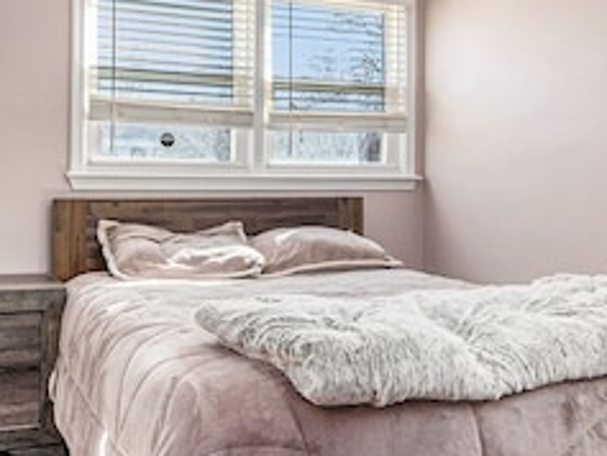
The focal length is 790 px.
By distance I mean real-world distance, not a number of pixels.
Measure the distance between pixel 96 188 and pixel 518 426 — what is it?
92.8 inches

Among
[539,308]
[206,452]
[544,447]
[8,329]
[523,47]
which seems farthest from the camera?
[523,47]

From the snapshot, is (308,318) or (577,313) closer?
(308,318)

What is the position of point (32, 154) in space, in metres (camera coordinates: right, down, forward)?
(-1.22, -0.33, 3.46)

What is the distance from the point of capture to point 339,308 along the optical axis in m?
1.98

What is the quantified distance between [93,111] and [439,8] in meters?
1.98

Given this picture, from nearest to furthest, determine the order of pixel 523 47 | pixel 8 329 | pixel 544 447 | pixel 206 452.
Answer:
1. pixel 206 452
2. pixel 544 447
3. pixel 8 329
4. pixel 523 47

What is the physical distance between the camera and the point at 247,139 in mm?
3991

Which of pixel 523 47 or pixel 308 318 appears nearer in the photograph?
pixel 308 318

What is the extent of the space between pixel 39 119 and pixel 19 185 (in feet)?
1.03

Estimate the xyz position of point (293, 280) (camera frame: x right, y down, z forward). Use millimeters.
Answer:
(-52, 218, 3384)

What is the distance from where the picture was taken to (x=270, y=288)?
3.22 m

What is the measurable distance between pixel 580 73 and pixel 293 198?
144 centimetres

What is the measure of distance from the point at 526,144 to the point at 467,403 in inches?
89.1

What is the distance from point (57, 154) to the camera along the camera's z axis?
11.5ft

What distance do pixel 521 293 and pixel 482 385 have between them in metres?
0.73

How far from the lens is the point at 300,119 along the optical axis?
4.12 m

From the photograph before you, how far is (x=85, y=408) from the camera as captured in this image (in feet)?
8.02

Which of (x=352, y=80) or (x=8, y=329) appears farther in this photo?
(x=352, y=80)

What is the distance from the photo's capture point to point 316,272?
11.7ft

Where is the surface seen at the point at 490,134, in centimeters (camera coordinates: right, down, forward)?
(92, -47, 403)

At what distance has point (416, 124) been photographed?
4.48 m

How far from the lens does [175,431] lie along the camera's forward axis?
1634 mm
